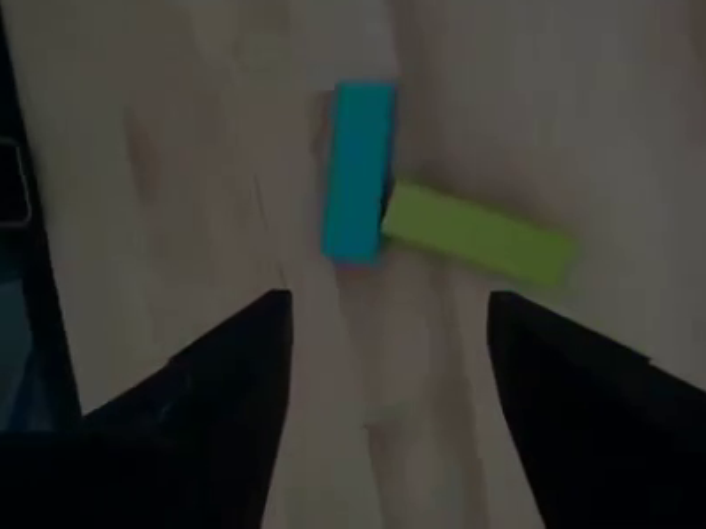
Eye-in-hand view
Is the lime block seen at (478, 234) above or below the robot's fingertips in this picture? Above
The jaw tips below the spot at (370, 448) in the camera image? Nope
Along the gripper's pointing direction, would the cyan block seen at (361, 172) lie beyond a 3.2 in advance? Yep
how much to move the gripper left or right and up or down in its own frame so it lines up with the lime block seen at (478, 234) 1.9 in right; 1.5 in down
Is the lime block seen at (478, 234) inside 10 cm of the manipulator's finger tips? Nope
